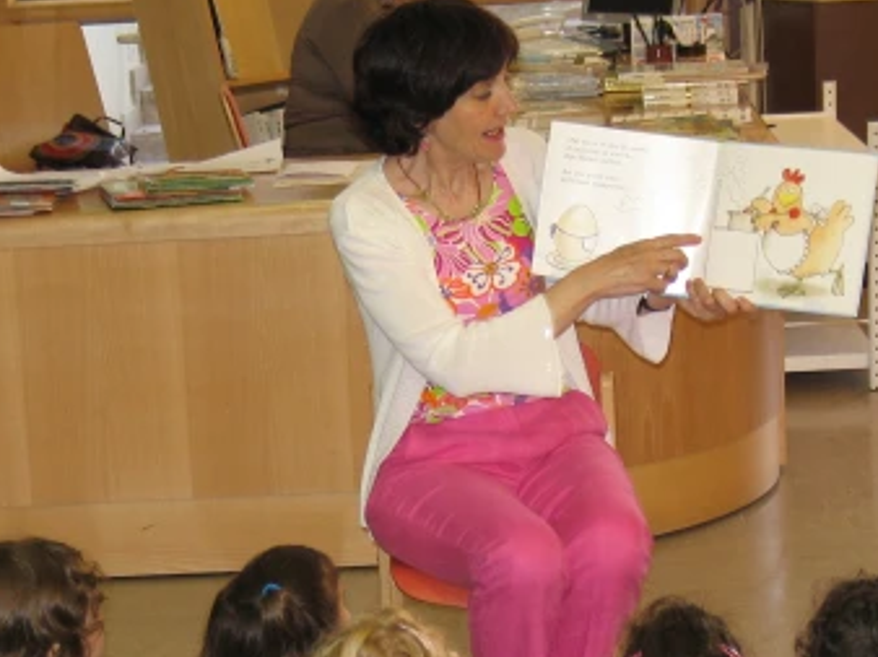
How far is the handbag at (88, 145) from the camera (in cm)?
571.9
